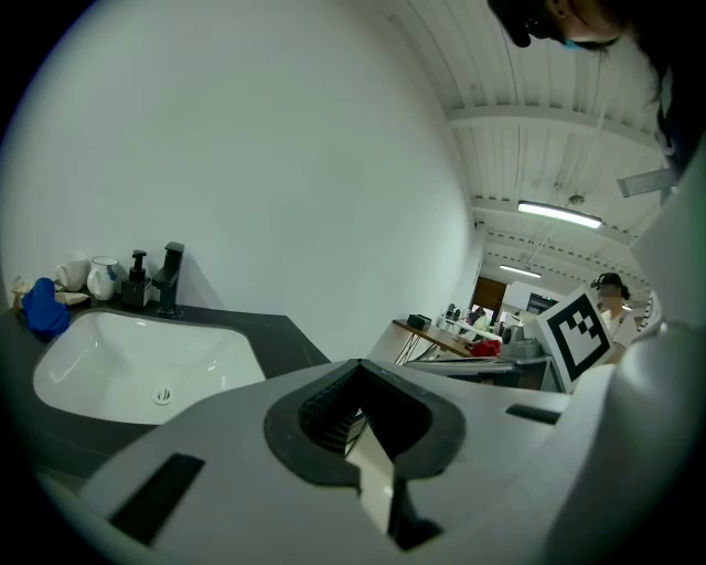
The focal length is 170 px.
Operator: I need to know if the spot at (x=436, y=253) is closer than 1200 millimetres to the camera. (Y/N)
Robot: N
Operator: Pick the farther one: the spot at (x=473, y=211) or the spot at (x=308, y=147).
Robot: the spot at (x=473, y=211)
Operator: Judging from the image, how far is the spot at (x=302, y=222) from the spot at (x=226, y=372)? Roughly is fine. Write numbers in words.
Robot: five hundred nineteen millimetres
